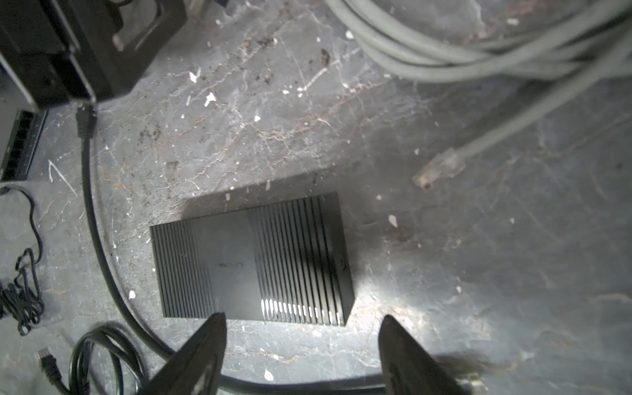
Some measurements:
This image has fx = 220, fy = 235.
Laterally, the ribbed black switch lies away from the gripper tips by 2.9cm left.
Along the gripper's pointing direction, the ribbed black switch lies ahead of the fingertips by 4.3cm.
